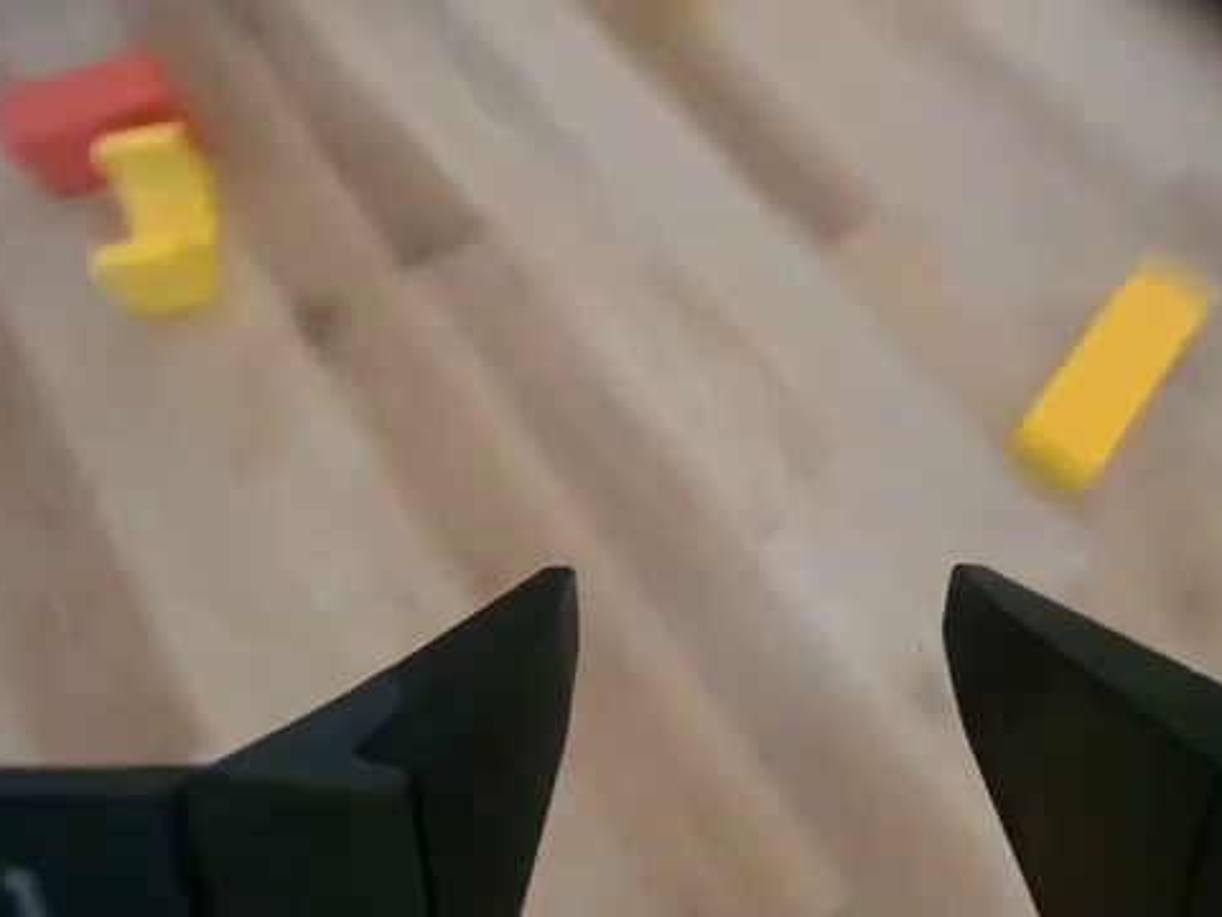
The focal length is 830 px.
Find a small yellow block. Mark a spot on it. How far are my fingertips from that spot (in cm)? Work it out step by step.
Where the fingertips would meet: pixel (769, 607), depth ≈ 10.9 cm
Small yellow block: pixel (1149, 319), depth ≈ 28.3 cm
Forward = object depth - fingertip depth = 28.3 - 10.9 = 17.4 cm
Right of the fingertips ≈ 14.8 cm
Down from the fingertips ≈ -6.9 cm
Straight-line distance = √(forward² + right² + down²) = √(17.4² + 14.8² + (-6.9)²) = 23.9 cm
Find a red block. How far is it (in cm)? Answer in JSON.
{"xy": [108, 98], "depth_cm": 30.6}
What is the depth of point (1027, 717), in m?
0.084
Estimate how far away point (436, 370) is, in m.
0.295
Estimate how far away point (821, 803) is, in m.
0.240
